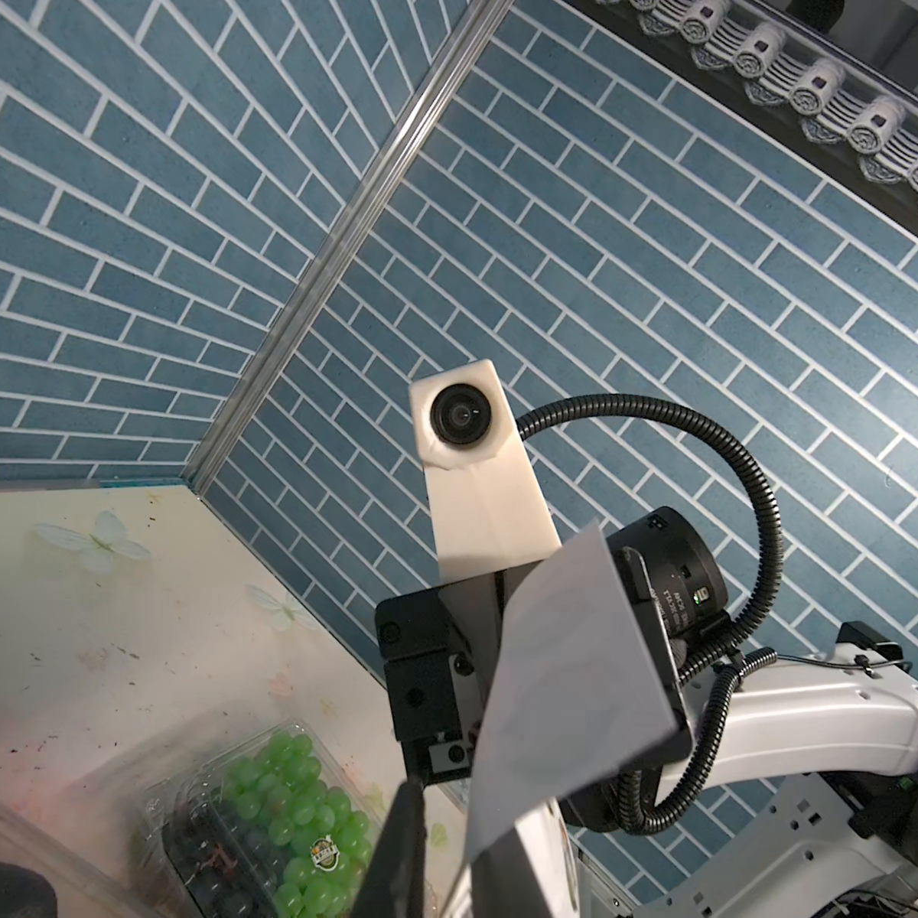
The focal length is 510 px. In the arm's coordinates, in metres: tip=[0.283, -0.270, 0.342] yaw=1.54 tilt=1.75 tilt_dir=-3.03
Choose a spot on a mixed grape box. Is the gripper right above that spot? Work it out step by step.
Mixed grape box: pixel (276, 803)
Going straight down, the gripper lands: below the picture
Gap right in the picture ≈ -0.026 m
Gap up in the picture ≈ -0.009 m (measured parallel to the ground, though from here the point appears above the landing spot)
Picture right, in the arm's axes = (cos(yaw), sin(yaw)) = (cos(1.54), sin(1.54)) = (0.031, 1.000)
Picture up, in the arm's axes = (-sin(yaw), cos(yaw)) = (-1.000, 0.031)
Move = gap right × picture right + gap up × picture up = -0.026 × (0.031, 1.000) + (-0.009) × (-1.000, 0.031) = (0.008, -0.026) m
New position = tip + move = (0.283, -0.270) + (0.008, -0.026) = (0.291, -0.296) m
Distance to move = √(0.008² + (-0.026)²) = 0.027 m
Lined up (within 0.02 m)? 0.027 ≥ 0.02, so no
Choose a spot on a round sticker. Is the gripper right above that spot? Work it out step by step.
Round sticker: pixel (319, 854)
Going straight down, the gripper lands: below the picture
Gap right in the picture ≈ 0.075 m
Gap up in the picture ≈ 0.208 m
Picture right, in the arm's axes = (cos(yaw), sin(yaw)) = (cos(1.54), sin(1.54)) = (0.031, 1.000)
Picture up, in the arm's axes = (-sin(yaw), cos(yaw)) = (-1.000, 0.031)
Move = gap right × picture right + gap up × picture up = 0.075 × (0.031, 1.000) + 0.208 × (-1.000, 0.031) = (-0.206, 0.081) m
New position = tip + move = (0.283, -0.270) + (-0.206, 0.081) = (0.077, -0.189) m
Distance to move = √((-0.206)² + 0.081²) = 0.221 m
Lined up (within 0.02 m)? 0.221 ≥ 0.02, so no
